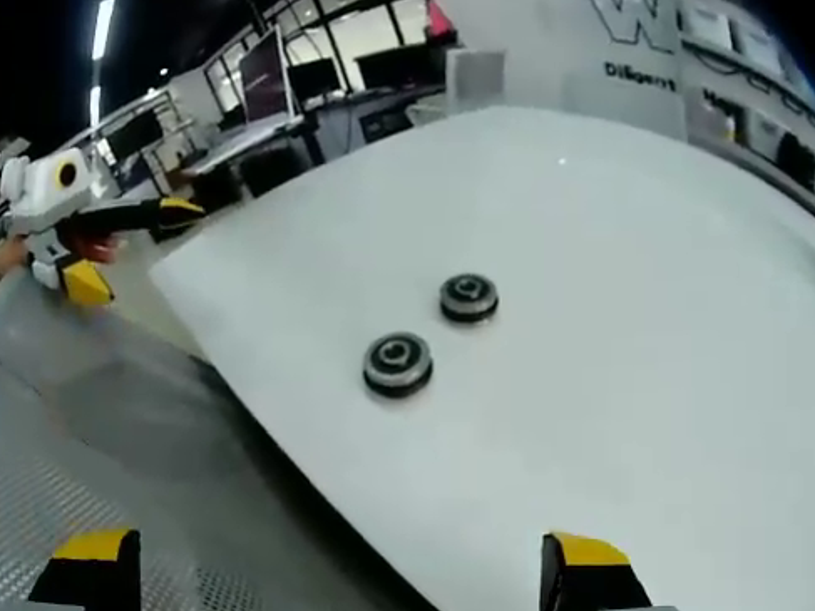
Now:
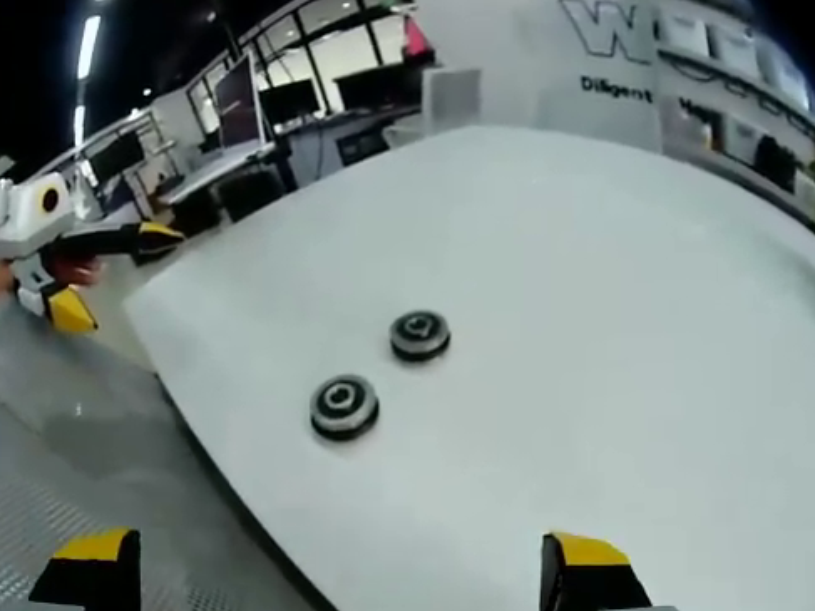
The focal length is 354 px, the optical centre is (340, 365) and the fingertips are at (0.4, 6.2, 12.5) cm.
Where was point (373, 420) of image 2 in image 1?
[427, 379]
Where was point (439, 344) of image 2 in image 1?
[488, 306]
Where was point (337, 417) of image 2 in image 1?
[392, 373]
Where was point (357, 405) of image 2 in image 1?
[412, 362]
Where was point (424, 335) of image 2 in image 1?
[474, 297]
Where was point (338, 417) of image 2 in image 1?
[393, 373]
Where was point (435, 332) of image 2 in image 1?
[485, 295]
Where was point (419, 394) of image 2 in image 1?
[468, 356]
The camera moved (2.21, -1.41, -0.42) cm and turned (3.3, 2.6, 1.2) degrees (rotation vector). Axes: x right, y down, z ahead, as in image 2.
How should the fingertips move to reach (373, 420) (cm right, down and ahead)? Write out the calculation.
In image 1: (427, 379)
Lens distortion: small
Without the rotation = (427, 379) rotated by (-3.3, -2.6, -1.2) degrees = (411, 398)
Shift in x = 411 - 373 = 38 px
Pixels from centre = 411 - 340 = 71 px
Depth = (focal length * move right - pixels from centre * move ahead) / shift = (354 * 2.21 - 71 * (-0.42)) / 38 = (782.34 - (-29.82)) / 38 = 812.16 / 38 = 21.4 cm
Right of the camera = (x - centre x) * depth / focal length = (373 - 340) * 21.4 / 354 = 2.0 cm
Down from the camera = (y - centre y) * depth / focal length = (420 - 365) * 21.4 / 354 = 3.3 cm
From the fingertips = (right, down, depth) - fingertips = (2.0, 3.3, 21.4) - (0.4, 6.2, 12.5) = (1.6, -2.9, 8.9) cm
Between the fingers? no
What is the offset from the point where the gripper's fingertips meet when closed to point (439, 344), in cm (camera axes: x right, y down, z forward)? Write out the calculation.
In image 1: (488, 306)
Lens distortion: too large to triangulate
Depth by eye ~ 23.2 cm
Right of the camera ~ 6.7 cm
Down from the camera ~ -1.4 cm
From the fingertips = (right, down, depth) - fingertips = (6.7, -1.4, 23.2) - (0.4, 6.2, 12.5) = (6.3, -7.6, 10.7) cm
Between the fingers? no
